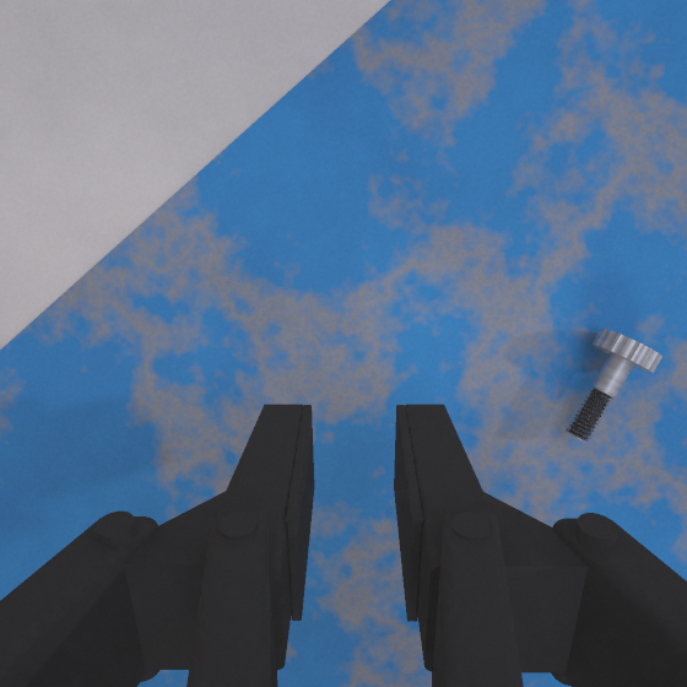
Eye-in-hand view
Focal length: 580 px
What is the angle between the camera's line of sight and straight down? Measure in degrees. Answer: 7
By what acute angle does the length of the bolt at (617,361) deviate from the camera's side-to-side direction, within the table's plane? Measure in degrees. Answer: 63
